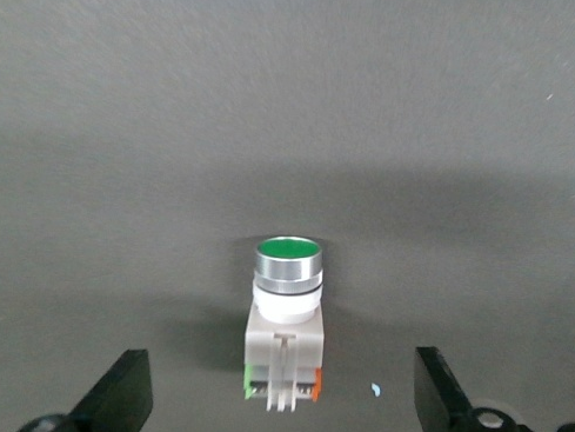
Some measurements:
[request] What depth does the camera see the spot at pixel <172, 180> at? No need to be exact.
[reply] Roughly 19 cm
[request] I'd like the distance from the camera to the green cap. No need to be exact.
[reply] Roughly 18 cm
